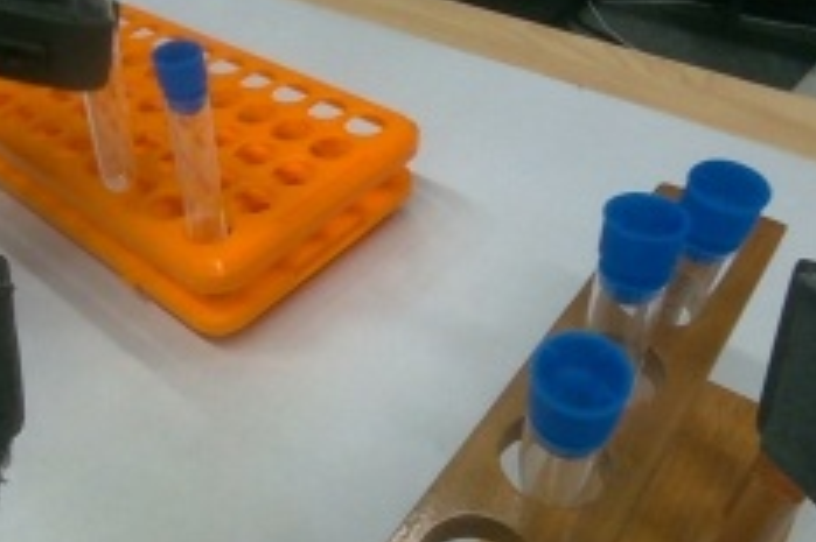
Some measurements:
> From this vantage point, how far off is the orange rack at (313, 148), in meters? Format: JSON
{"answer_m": 0.318}
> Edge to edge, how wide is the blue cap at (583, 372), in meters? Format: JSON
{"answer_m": 0.015}
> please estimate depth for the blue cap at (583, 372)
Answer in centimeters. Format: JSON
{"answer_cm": 12.5}
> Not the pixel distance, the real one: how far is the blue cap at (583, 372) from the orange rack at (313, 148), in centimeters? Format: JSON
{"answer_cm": 20.8}
